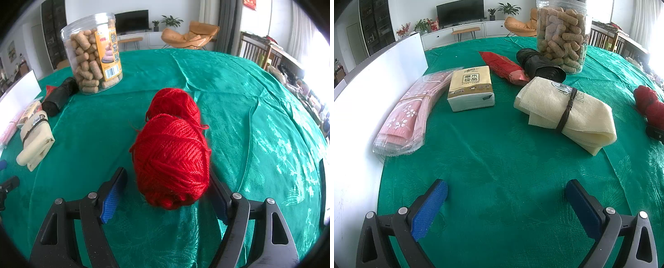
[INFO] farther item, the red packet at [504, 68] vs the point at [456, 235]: The red packet at [504, 68]
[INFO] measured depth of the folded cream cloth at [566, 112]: 4.8 inches
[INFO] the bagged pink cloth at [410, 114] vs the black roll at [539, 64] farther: The black roll
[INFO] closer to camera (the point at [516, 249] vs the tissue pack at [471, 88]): The point at [516, 249]
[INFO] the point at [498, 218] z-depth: 3.6 inches
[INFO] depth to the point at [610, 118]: 4.3 inches
